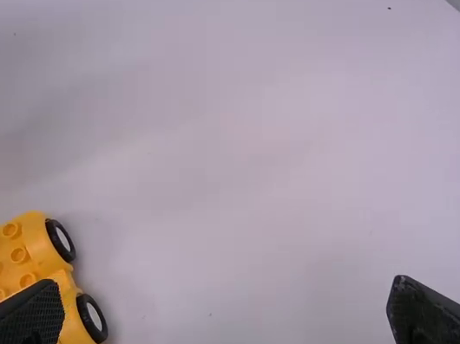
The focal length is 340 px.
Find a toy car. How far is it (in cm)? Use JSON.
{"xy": [28, 249], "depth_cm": 17.6}
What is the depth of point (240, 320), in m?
0.188
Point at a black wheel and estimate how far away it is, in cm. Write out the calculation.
Pixel: (92, 315)
Edge pixels: (81, 295), (104, 340)
Apparent size = √((104 - 81)² + (340 - 295)²) = 51 px
Physical size ≈ 2.6 cm
Depth = focal length · physical size / apparent size = 340 · 2.6 / 51 = 17.3 cm
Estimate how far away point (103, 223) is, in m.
0.213
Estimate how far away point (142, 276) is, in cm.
19.9
